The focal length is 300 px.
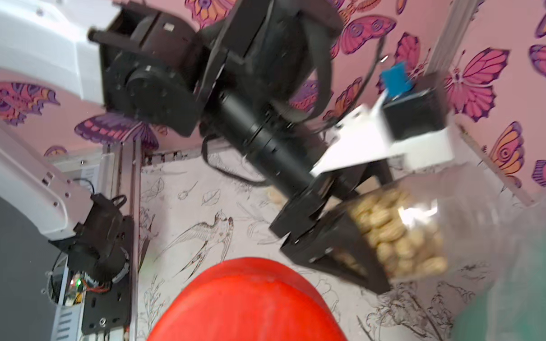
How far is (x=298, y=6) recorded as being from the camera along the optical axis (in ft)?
0.646

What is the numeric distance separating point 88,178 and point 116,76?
527 mm

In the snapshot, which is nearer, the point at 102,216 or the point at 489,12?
the point at 102,216

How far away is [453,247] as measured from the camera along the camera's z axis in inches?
8.80

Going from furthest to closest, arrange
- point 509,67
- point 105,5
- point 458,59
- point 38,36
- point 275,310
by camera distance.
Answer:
point 458,59 → point 509,67 → point 105,5 → point 38,36 → point 275,310

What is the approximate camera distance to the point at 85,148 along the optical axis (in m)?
0.688

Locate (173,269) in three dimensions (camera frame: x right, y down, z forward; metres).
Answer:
(-0.173, 0.160, 0.496)

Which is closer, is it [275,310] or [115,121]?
[275,310]

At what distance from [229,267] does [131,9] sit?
0.666ft

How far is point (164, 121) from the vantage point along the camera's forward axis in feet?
0.709

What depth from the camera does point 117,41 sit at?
0.193 metres

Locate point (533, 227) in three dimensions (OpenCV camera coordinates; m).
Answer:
(0.205, 0.044, 0.259)

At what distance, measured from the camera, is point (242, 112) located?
238mm

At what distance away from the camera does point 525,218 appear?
0.264 meters

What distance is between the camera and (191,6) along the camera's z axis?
566 mm

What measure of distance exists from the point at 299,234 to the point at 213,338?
0.165m

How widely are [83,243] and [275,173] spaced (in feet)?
0.967

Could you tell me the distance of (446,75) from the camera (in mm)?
794

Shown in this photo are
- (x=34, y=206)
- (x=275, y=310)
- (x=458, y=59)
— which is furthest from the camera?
(x=458, y=59)

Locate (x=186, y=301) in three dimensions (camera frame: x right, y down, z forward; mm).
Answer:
(-23, 33, 77)

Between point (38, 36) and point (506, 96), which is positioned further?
point (506, 96)

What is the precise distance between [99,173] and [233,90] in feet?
1.769

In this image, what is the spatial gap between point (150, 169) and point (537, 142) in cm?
75.5
